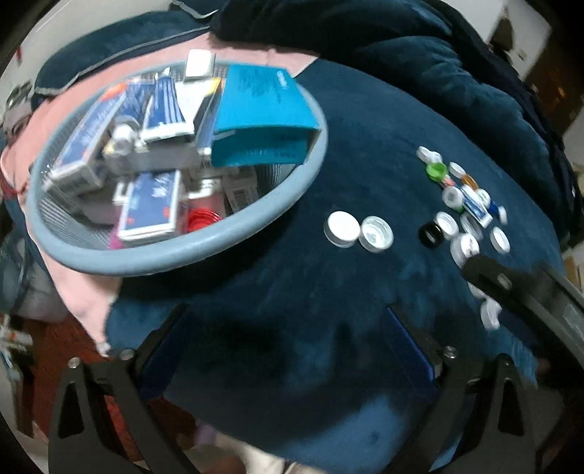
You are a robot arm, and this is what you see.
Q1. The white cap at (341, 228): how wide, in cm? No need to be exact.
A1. around 3 centimeters

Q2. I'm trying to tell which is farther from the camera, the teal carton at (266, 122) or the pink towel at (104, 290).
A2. the pink towel

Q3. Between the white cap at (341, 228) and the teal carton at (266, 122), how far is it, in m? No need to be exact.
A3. around 0.11 meters

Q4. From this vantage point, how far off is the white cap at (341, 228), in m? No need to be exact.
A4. around 0.18 meters

